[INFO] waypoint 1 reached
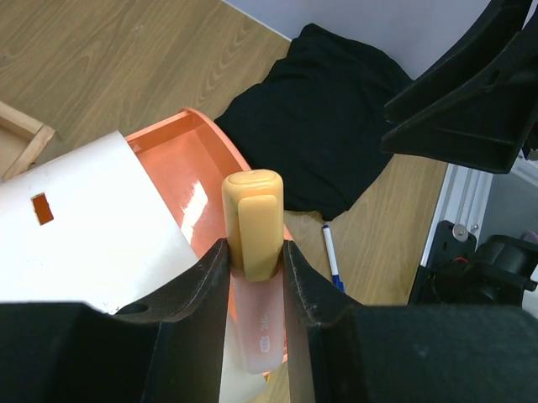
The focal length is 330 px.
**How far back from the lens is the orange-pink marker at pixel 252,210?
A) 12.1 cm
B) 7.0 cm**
A

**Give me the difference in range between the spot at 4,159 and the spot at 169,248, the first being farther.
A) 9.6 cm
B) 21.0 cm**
B

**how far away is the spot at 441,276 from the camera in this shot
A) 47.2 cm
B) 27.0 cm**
A

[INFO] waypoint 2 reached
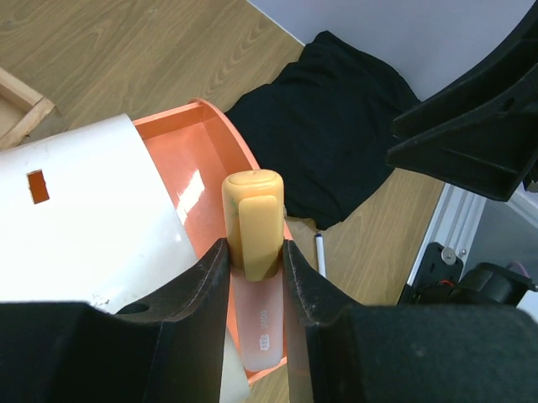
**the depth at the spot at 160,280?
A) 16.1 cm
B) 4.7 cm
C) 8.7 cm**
A

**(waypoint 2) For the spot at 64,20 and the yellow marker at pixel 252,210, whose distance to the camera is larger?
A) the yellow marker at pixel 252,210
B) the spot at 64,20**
B

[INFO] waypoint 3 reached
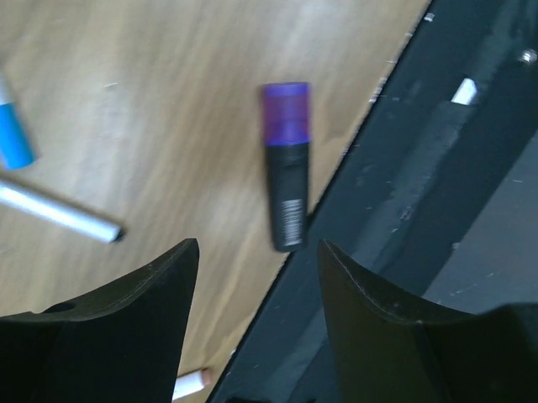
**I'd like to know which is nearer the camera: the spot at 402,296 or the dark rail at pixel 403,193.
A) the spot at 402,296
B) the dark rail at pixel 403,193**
A

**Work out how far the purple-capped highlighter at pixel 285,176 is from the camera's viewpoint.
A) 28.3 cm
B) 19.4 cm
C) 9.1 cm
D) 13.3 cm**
B

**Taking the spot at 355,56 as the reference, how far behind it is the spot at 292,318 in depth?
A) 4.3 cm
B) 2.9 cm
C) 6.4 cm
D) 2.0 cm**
C

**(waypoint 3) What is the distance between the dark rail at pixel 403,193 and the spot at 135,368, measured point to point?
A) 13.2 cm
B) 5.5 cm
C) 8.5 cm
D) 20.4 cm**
D

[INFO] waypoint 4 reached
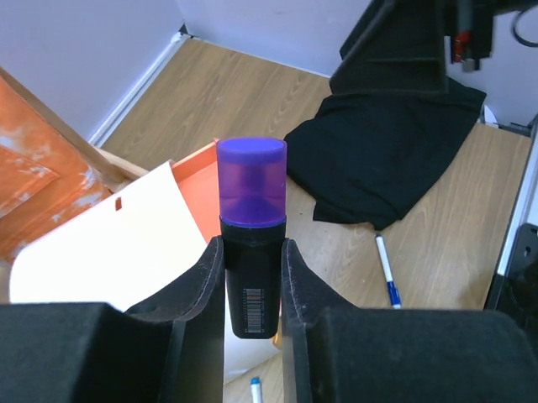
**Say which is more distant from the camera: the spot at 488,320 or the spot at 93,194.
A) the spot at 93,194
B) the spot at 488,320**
A

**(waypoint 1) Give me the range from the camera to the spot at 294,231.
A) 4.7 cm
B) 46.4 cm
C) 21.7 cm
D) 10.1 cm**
B

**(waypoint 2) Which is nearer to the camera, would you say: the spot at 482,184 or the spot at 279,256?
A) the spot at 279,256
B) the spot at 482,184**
A

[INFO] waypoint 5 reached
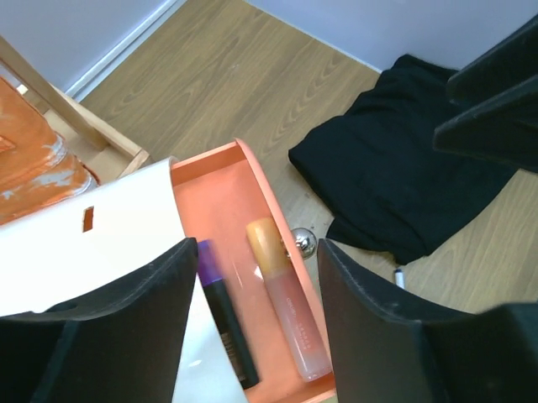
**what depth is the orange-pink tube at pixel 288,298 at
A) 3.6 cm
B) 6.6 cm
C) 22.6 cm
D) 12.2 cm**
C

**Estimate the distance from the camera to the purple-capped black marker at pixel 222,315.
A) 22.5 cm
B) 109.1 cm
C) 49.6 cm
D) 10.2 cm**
A

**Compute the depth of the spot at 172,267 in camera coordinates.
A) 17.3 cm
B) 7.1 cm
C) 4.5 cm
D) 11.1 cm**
D

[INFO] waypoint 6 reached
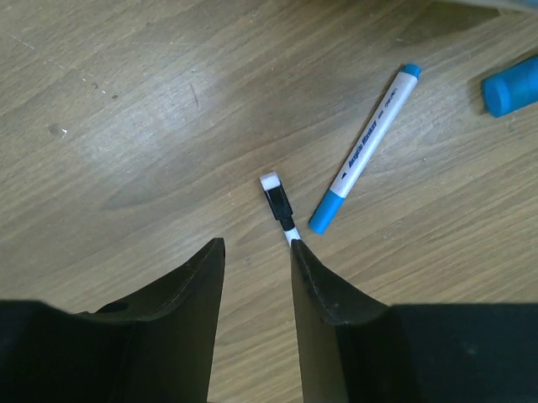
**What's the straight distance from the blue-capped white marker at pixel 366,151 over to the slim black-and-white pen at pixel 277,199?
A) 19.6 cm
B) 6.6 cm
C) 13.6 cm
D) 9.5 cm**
B

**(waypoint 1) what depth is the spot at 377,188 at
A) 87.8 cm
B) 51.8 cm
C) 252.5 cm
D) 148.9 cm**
B

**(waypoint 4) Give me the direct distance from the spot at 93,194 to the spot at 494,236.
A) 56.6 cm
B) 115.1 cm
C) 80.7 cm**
A

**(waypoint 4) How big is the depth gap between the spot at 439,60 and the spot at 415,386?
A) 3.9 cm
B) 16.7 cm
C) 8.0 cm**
B

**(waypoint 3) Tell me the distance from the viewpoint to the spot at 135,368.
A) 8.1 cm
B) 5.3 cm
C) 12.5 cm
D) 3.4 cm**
A

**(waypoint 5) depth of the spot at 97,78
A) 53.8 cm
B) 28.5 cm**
A

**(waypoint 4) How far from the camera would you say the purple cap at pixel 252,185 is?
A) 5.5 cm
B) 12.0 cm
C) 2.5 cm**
B

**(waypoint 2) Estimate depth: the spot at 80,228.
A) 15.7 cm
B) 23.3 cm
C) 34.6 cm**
A

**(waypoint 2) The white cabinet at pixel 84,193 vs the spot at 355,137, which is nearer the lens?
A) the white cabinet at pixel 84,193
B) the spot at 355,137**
A

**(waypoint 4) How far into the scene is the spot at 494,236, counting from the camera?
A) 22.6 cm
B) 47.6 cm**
B

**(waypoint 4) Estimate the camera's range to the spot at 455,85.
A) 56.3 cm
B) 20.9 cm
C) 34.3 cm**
A

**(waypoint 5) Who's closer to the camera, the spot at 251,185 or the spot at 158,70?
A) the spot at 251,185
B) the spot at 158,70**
A

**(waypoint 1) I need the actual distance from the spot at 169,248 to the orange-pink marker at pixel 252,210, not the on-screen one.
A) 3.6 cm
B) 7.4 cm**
B

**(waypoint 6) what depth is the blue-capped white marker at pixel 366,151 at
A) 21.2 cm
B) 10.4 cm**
A

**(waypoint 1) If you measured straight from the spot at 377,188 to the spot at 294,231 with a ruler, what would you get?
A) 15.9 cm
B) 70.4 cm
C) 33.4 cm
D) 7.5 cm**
A

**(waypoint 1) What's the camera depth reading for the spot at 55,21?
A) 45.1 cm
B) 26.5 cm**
A

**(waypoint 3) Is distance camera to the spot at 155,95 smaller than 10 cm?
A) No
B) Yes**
A

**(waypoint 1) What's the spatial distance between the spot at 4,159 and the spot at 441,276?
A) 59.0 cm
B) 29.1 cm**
A

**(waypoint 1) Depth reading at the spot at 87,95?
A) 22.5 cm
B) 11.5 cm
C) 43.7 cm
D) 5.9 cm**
C

